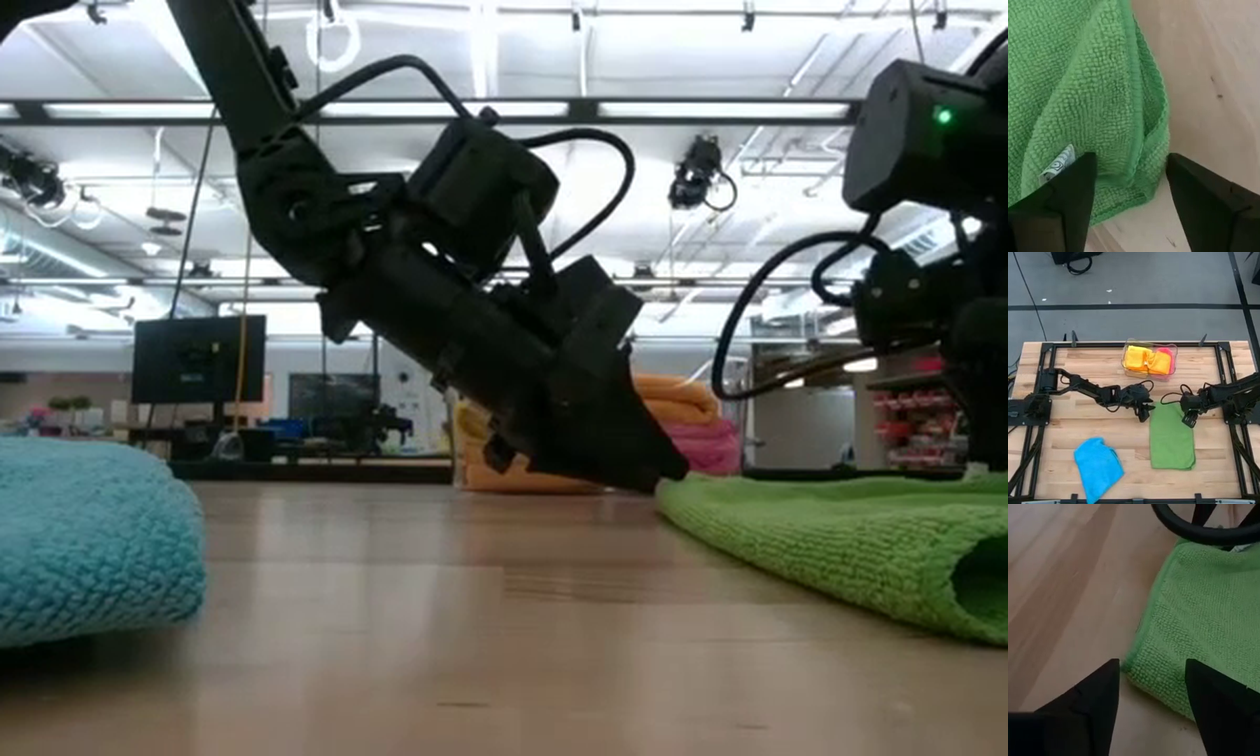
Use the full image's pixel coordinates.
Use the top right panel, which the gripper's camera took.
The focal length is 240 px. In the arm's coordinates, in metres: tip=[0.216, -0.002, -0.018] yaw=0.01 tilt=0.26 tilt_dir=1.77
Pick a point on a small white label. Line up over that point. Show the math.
Small white label: at (1056, 165)
Going straight down, the gripper lands at: (1136, 161)
Offset right in the picture ≈ -0.034 m
Offset up in the picture ≈ -0.001 m
Picture right, in the arm's axes = (cos(yaw), sin(yaw)) = (cos(0.01), sin(0.01)) = (1.000, 0.010)
Picture up, in the arm's axes = (-sin(yaw), cos(yaw)) = (-0.010, 1.000)
Move = offset right × picture right + offset up × picture up = -0.034 × (1.000, 0.010) + (-0.001) × (-0.010, 1.000) = (-0.034, -0.001) m
New position = tip + move = (0.216, -0.002) + (-0.034, -0.001) = (0.182, -0.003) m
Length of the move = √((-0.034)² + (-0.001)²) = 0.034 m
Already lined up (within 0.02 m)? 0.034 ≥ 0.02, so no
